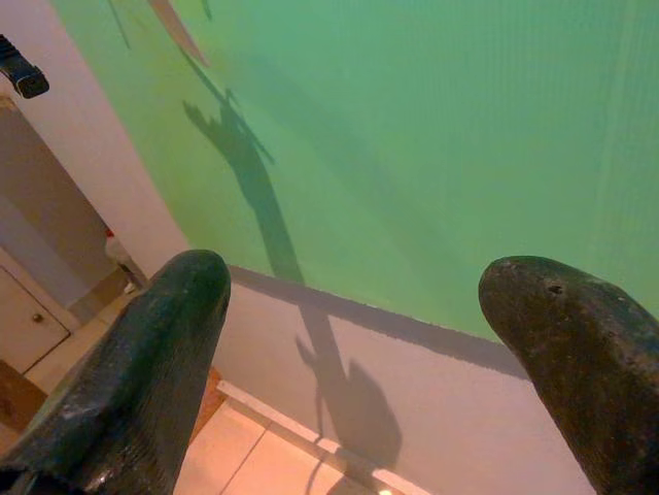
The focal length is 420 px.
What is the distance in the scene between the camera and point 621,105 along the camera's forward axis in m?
0.169

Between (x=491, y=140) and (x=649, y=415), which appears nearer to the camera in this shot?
(x=649, y=415)

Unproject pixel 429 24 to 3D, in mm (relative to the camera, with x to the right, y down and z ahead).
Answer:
(47, -101, 191)

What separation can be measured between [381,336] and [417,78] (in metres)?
0.279

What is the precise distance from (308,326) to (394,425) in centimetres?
19.7

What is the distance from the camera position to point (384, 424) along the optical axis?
59.4 centimetres

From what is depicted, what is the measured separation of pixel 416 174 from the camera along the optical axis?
24.7cm

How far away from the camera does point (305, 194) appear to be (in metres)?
0.321

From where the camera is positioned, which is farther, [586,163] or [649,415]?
[586,163]

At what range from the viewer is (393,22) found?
0.653 feet

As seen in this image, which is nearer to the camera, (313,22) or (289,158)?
(313,22)

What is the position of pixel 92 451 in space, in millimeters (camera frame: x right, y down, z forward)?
(-30, 26, 53)

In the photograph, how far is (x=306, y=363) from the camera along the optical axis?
0.608 m

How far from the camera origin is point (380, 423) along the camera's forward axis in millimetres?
599

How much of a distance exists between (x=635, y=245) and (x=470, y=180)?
84 mm

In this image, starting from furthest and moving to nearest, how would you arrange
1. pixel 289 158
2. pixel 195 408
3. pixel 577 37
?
pixel 289 158, pixel 577 37, pixel 195 408

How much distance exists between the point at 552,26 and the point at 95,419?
197 mm

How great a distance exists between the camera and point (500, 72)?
18.7 centimetres

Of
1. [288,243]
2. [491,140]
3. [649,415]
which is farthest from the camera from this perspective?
[288,243]

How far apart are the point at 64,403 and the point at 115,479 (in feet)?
0.041

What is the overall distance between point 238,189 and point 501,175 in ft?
0.760

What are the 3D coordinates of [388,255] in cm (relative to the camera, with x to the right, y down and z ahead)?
(4.4, 0.8, 30.7)

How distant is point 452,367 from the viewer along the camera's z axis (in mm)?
388
